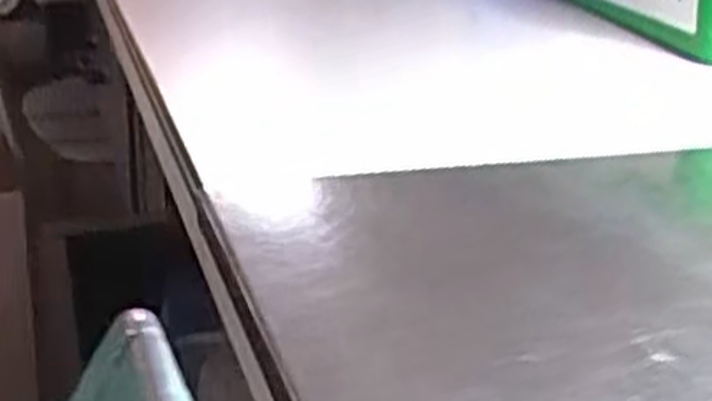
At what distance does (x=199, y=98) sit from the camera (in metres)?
0.965

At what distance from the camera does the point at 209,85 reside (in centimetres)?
92.1

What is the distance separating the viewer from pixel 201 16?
762 mm

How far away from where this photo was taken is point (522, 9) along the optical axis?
0.611m

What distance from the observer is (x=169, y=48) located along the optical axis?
839 mm
